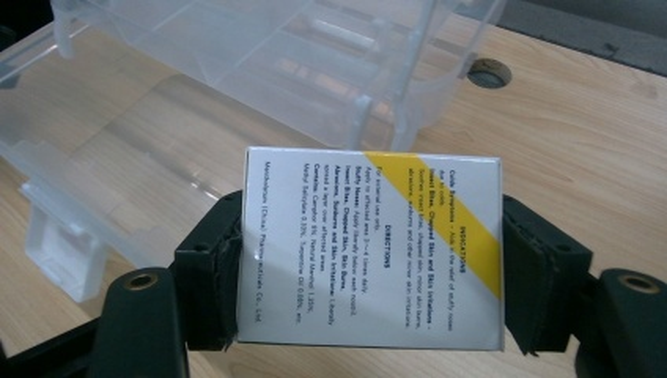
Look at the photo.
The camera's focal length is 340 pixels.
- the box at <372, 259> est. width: 5.7 cm
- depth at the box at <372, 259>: 7.5 cm
